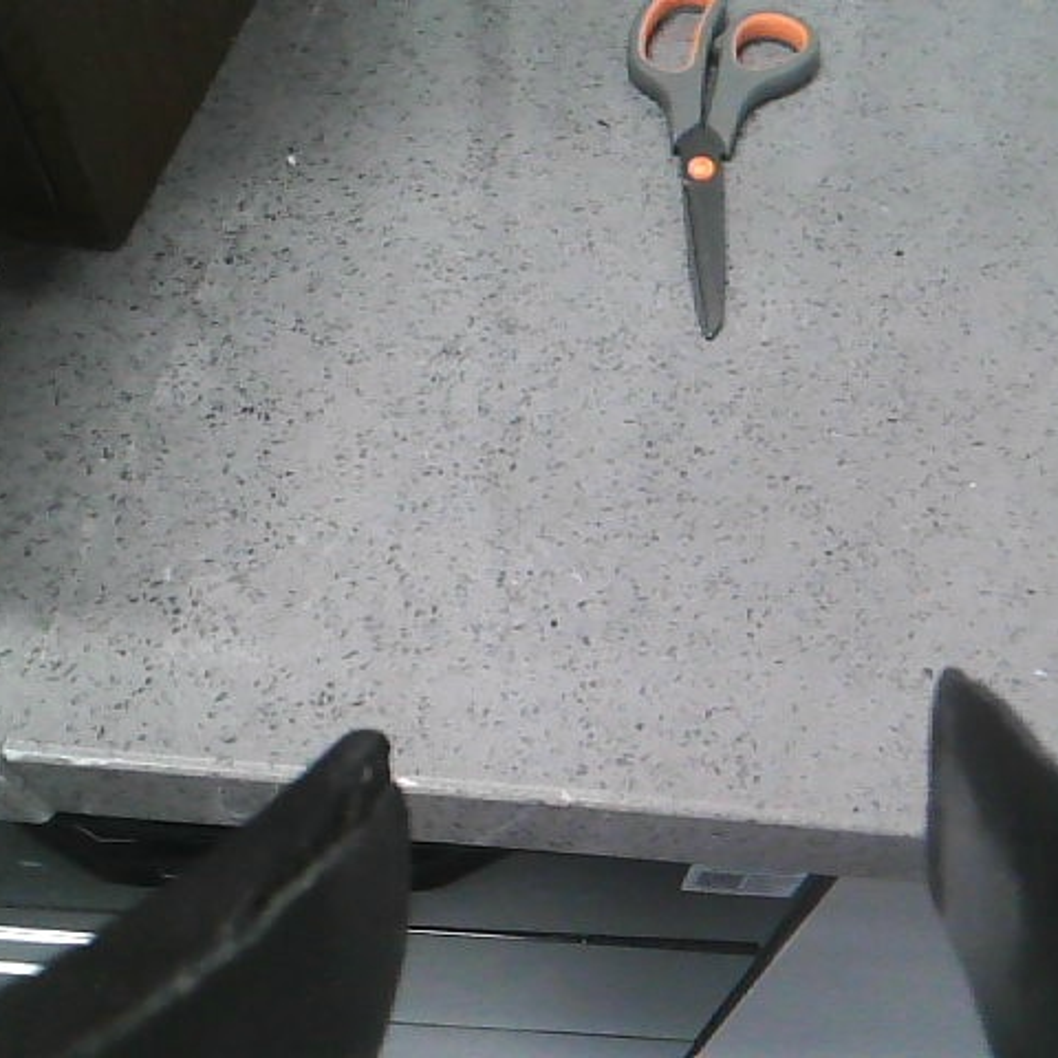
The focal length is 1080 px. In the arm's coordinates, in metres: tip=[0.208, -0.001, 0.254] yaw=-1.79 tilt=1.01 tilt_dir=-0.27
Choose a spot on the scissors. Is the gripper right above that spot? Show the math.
Scissors: pixel (704, 137)
Going straight down, the gripper lands: below the picture
Gap right in the picture ≈ 0.027 m
Gap up in the picture ≈ 0.313 m
Picture right, in the arm's axes = (cos(yaw), sin(yaw)) = (cos(-1.79), sin(-1.79)) = (-0.217, -0.976)
Picture up, in the arm's axes = (-sin(yaw), cos(yaw)) = (0.976, -0.217)
Move = gap right × picture right + gap up × picture up = 0.027 × (-0.217, -0.976) + 0.313 × (0.976, -0.217) = (0.300, -0.094) m
New position = tip + move = (0.208, -0.001) + (0.300, -0.094) = (0.508, -0.095) m
Length of the move = √(0.300² + (-0.094)²) = 0.314 m
Lined up (within 0.02 m)? 0.314 ≥ 0.02, so no
